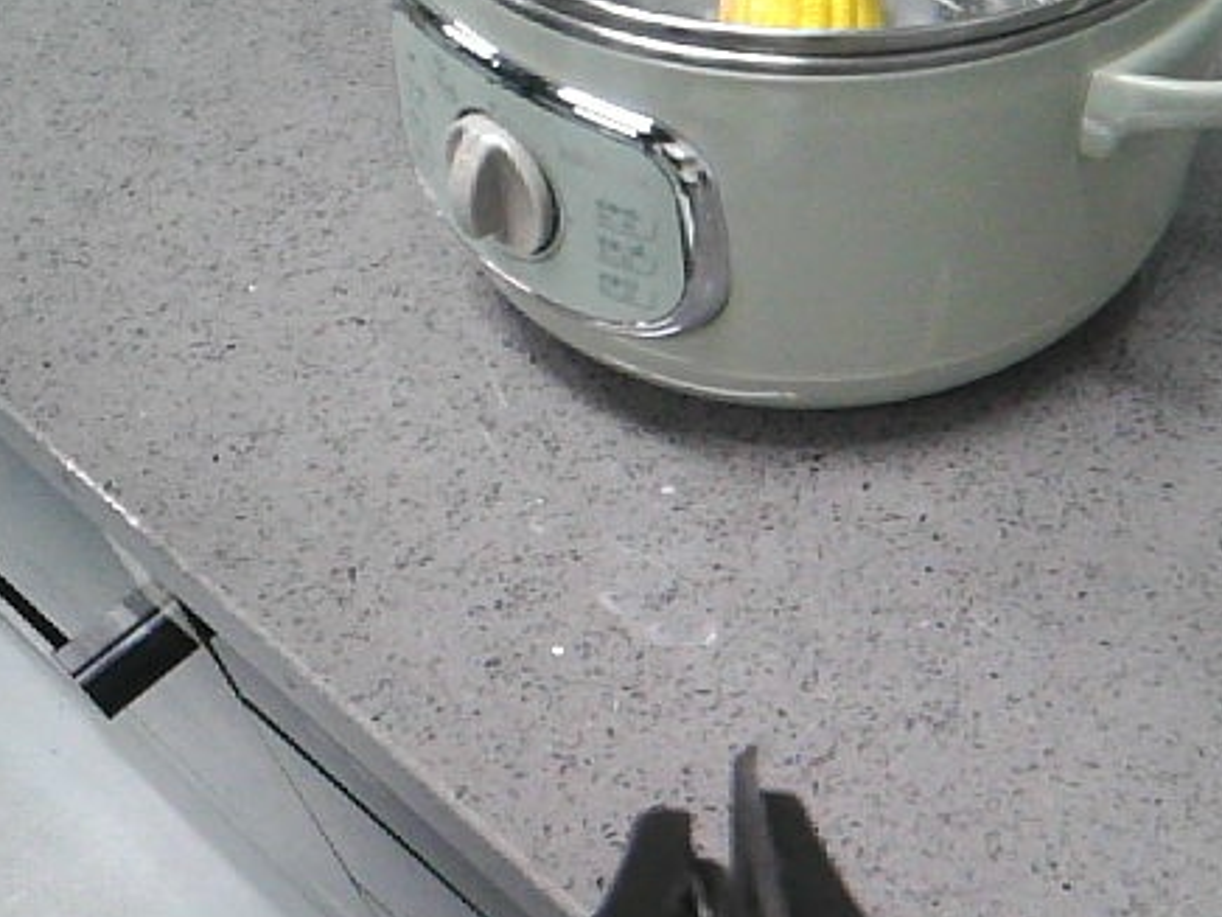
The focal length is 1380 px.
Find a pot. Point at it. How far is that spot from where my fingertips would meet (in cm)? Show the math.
Where the fingertips would meet: pixel (732, 912), depth ≈ 11.7 cm
Pot: pixel (791, 217), depth ≈ 34.2 cm
Ahead = object depth − fingertip depth = 34.2 − 11.7 = 22.5 cm
Right of the fingertips ≈ 2.0 cm
Down from the fingertips ≈ -11.0 cm
Straight-line distance = √(ahead² + right² + down²) = √(22.5² + 2.0² + (-11.0)²) = 25.1 cm
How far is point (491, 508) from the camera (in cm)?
41.0
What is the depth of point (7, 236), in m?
0.485
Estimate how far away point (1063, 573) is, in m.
0.391
